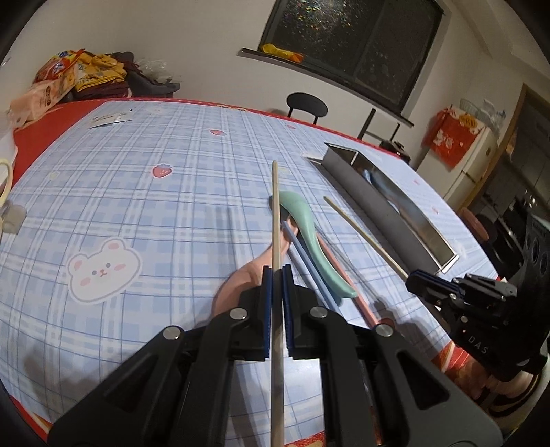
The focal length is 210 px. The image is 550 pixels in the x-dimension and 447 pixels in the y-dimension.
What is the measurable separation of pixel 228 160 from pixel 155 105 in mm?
305

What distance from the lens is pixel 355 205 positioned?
12.07 inches

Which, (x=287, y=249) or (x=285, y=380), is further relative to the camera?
(x=287, y=249)

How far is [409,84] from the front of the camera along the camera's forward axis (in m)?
1.347

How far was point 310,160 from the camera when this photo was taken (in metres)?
0.378

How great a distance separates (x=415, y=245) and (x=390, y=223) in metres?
0.048

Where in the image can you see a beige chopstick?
(275, 213)

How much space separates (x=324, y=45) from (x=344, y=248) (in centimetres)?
150.0

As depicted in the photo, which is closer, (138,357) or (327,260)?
(138,357)

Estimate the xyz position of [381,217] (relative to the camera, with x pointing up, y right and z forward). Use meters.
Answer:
(0.004, 0.150, 0.271)

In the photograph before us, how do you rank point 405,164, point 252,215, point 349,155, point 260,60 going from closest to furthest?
point 252,215, point 349,155, point 405,164, point 260,60

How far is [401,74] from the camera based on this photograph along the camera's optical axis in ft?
4.212

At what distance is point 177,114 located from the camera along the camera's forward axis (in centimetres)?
37.1

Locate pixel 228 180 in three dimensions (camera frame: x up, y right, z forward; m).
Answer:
(0.049, -0.057, 0.250)

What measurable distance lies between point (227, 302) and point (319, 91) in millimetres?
1440

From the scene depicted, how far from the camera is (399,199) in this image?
1.064 ft

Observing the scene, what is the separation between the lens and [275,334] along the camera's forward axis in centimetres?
9.0

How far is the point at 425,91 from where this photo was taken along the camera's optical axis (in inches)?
50.49
